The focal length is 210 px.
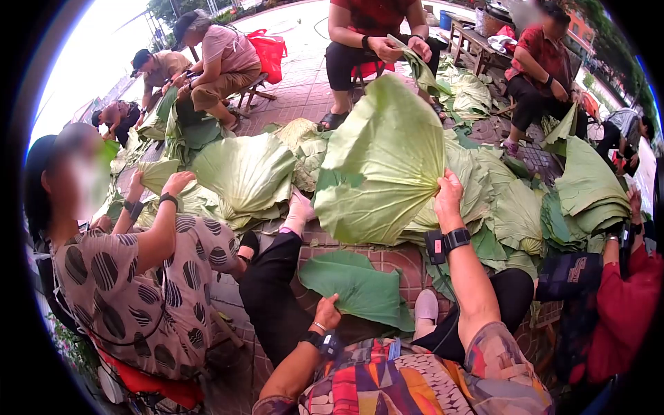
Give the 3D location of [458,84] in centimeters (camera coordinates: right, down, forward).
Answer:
(82.1, -90.6, 122.4)

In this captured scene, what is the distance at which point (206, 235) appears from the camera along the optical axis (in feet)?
1.556

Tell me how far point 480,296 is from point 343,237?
0.366 meters

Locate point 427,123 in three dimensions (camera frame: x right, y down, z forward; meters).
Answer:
(0.189, -0.196, 0.450)

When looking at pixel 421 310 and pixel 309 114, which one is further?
pixel 309 114

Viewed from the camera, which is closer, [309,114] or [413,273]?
[413,273]

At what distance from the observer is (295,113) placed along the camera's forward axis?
1209 mm

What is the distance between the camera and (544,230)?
1.969 feet

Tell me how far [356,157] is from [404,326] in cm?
50.7

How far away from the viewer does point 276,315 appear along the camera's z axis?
0.440m

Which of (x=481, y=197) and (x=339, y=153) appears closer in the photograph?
(x=339, y=153)

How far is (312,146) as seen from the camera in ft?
3.074

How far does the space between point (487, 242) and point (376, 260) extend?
43.0cm

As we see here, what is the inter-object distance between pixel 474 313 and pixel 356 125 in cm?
51.6

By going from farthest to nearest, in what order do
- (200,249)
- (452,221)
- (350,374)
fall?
(200,249) → (452,221) → (350,374)

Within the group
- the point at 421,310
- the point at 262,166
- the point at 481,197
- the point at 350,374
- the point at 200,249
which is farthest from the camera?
the point at 262,166

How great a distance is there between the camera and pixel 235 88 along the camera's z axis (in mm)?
986

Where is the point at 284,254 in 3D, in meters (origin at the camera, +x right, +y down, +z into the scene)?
(-0.192, 0.146, 0.620)

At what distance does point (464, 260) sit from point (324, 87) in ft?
4.645

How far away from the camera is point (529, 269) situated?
1.972 ft

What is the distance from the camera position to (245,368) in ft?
1.847

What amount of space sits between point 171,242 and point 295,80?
1512 mm

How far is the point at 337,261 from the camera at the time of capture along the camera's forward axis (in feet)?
2.485
